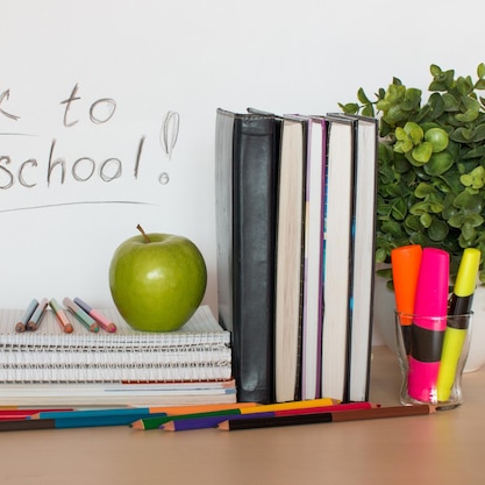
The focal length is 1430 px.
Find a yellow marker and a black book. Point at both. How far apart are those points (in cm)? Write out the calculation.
Yellow marker: pixel (457, 321), depth: about 107.5 cm
Black book: pixel (248, 244), depth: about 105.2 cm
Difference in the image plane: about 16.8 cm
Depth difference = 107.5 - 105.2 = 2.3 cm
Straight-line distance = sqrt(difference in the image plane^2 + depth difference^2) = sqrt(16.8^2 + 2.3^2) = 17.0 cm
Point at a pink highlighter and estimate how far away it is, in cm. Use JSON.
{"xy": [428, 325], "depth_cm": 107.1}
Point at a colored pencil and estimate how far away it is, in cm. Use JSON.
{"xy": [30, 423], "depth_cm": 101.7}
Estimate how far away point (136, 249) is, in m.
1.07
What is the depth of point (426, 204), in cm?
112.7
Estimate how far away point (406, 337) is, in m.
1.09
